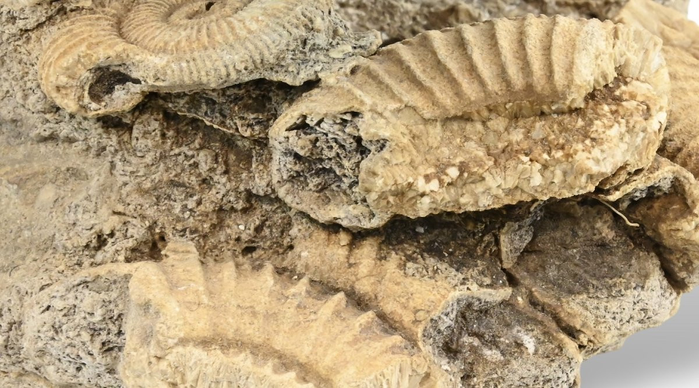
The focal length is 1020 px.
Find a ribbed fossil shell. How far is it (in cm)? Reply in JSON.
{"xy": [474, 121], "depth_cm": 15.7}
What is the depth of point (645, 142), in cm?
15.5
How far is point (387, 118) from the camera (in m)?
0.155
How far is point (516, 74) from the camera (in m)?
0.154
